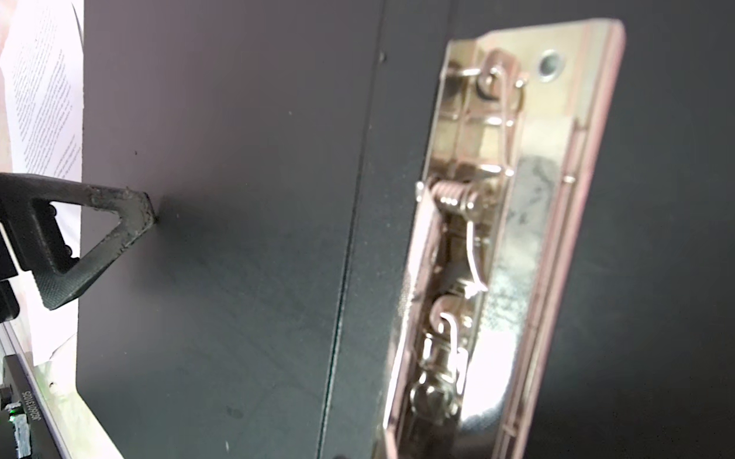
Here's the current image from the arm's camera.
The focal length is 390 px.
depth of the spot at pixel [7, 438]
=> 0.326 metres.
depth of the spot at pixel [558, 234]
=> 0.073 metres.
depth of the spot at pixel [625, 0]
=> 0.068 metres.
